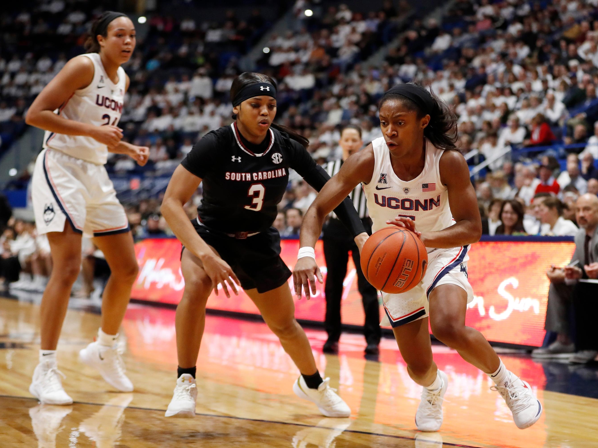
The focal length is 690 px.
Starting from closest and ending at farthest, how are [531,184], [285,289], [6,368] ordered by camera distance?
[285,289]
[6,368]
[531,184]

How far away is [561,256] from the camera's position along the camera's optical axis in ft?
20.5

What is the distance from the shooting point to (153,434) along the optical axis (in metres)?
3.45

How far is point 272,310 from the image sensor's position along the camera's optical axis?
12.5ft

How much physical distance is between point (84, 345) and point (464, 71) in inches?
466

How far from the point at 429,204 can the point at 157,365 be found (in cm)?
305

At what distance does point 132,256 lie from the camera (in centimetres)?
454

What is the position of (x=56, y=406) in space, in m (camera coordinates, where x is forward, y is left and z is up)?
(4.07, 1.42, -1.07)

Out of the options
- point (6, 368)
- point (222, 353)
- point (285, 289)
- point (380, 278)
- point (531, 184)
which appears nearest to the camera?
point (380, 278)

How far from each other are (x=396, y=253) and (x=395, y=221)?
19cm

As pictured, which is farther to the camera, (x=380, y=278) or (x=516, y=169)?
(x=516, y=169)

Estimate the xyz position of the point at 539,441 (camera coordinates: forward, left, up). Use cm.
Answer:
(339, -118, -107)

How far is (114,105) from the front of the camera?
456 centimetres

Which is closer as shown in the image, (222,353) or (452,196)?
(452,196)

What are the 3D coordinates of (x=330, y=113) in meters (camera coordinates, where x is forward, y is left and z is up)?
(17.69, -0.80, 2.82)

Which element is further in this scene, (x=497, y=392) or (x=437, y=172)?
(x=497, y=392)

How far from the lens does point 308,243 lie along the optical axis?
3.30m

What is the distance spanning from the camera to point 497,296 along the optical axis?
6.56 metres

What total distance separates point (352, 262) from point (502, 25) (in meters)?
10.9

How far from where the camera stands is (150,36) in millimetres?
24964

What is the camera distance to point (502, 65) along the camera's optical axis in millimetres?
15169

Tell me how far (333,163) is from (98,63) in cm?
269

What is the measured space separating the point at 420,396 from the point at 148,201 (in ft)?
35.4
